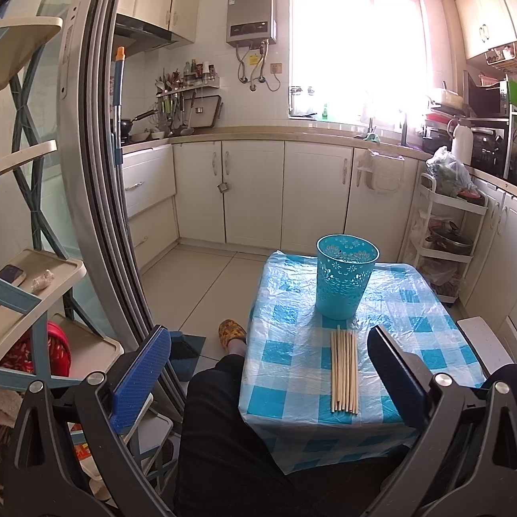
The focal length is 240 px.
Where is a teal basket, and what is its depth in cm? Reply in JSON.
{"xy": [341, 270], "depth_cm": 44.9}
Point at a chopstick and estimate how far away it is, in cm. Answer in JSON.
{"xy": [345, 378], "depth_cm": 38.0}
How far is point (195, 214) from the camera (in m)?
1.543
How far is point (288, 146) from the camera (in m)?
1.201
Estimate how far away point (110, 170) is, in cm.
32.9
